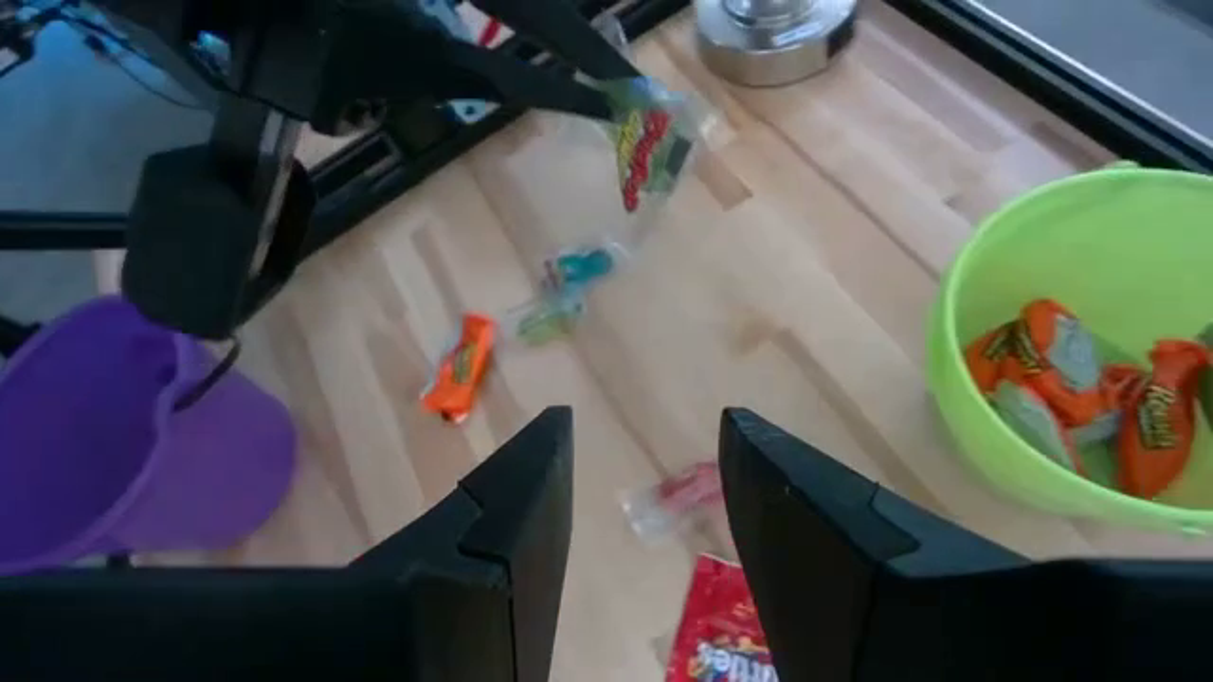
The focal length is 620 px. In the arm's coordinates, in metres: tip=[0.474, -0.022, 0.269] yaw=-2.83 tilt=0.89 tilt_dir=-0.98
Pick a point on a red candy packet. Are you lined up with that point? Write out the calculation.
Red candy packet: pixel (723, 654)
Spot straight below the gripper: (782, 591)
Error right in the picture ~ -0.034 m
Error up in the picture ~ -0.030 m
Picture right, in the arm's axes = (cos(yaw), sin(yaw)) = (cos(-2.83), sin(-2.83)) = (-0.952, -0.307)
Picture up, in the arm's axes = (-sin(yaw), cos(yaw)) = (0.307, -0.952)
Move = error right * picture right + error up * picture up = -0.034 * (-0.952, -0.307) + (-0.030) * (0.307, -0.952) = (0.023, 0.039) m
New position = tip + move = (0.474, -0.022) + (0.023, 0.039) = (0.497, 0.017) m
Distance to move = sqrt(0.023**2 + 0.039**2) = 0.045 m
Lined up (within 0.02 m)? 0.045 >= 0.02, so no
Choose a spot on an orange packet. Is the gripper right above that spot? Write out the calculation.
Orange packet: pixel (448, 396)
Spot straight below the gripper: (782, 591)
Error right in the picture ~ -0.205 m
Error up in the picture ~ 0.129 m
Picture right, in the arm's axes = (cos(yaw), sin(yaw)) = (cos(-2.83), sin(-2.83)) = (-0.952, -0.307)
Picture up, in the arm's axes = (-sin(yaw), cos(yaw)) = (0.307, -0.952)
Move = error right * picture right + error up * picture up = -0.205 * (-0.952, -0.307) + 0.129 * (0.307, -0.952) = (0.235, -0.060) m
New position = tip + move = (0.474, -0.022) + (0.235, -0.060) = (0.709, -0.082) m
Distance to move = sqrt(0.235**2 + (-0.060)**2) = 0.243 m
Lined up (within 0.02 m)? 0.243 >= 0.02, so no
